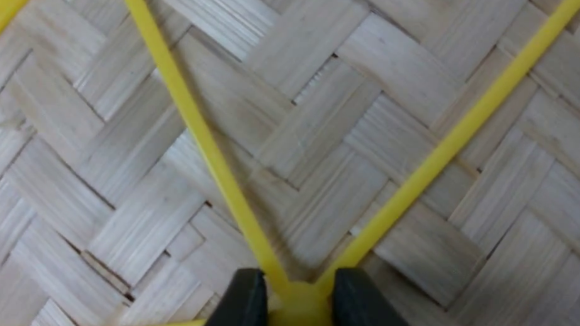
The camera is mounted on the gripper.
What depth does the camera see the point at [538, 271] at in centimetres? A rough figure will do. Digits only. 11
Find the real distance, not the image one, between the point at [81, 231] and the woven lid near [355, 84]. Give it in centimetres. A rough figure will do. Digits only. 7
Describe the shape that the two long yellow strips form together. a V shape
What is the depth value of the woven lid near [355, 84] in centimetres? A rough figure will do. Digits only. 12
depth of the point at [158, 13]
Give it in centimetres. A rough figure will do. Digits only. 12
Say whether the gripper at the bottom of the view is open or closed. nearly closed
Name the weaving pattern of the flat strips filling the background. diagonal twill or herringbone weave
